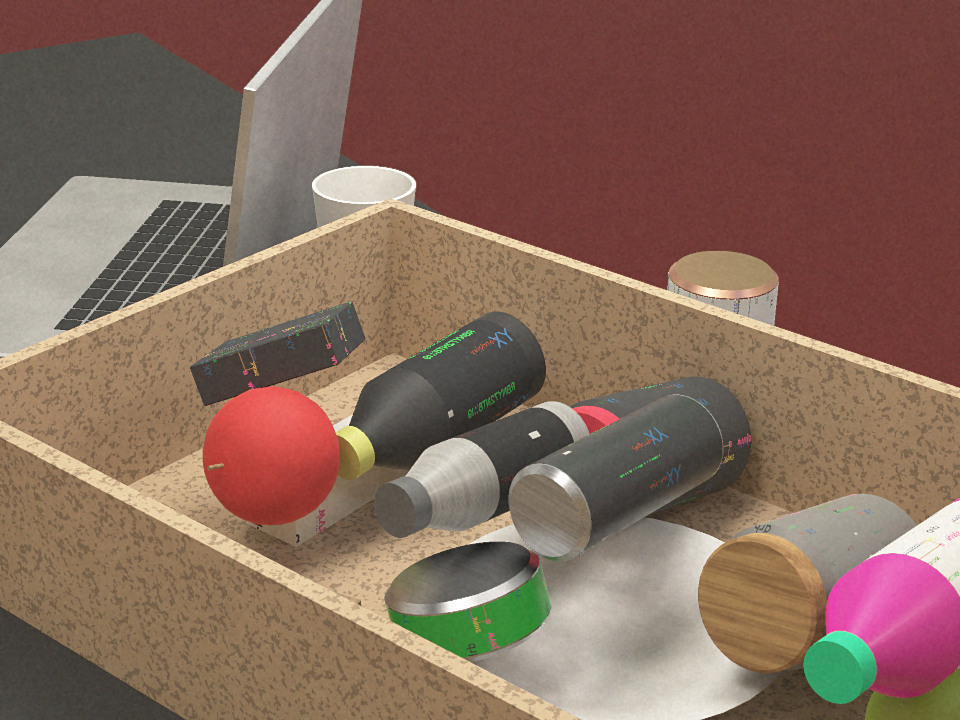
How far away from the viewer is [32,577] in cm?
99.3

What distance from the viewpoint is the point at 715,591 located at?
917 millimetres

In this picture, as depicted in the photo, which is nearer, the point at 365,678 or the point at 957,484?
the point at 365,678

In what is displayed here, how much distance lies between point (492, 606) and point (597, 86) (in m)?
3.33

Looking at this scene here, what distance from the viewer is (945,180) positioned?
11.894 feet

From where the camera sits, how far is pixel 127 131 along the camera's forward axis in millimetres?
1754

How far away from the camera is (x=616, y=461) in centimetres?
92.4

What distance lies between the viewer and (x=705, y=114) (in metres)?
3.97

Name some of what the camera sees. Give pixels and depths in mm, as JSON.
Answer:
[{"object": "can", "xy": [472, 598], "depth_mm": 903}, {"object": "bottle", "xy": [474, 471], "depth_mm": 948}]

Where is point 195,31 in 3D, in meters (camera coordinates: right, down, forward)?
(-0.718, -0.829, 4.480)

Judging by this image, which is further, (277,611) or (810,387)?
(810,387)

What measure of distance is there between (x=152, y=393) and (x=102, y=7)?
373.1 centimetres

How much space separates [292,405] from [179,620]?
0.16m

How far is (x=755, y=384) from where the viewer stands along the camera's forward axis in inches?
43.81

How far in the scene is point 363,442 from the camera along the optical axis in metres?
1.06

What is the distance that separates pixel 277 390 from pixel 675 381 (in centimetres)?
25.4

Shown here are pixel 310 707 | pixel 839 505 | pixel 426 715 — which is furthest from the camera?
pixel 839 505

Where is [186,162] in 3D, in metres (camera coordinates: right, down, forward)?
(-0.278, -0.187, 1.679)
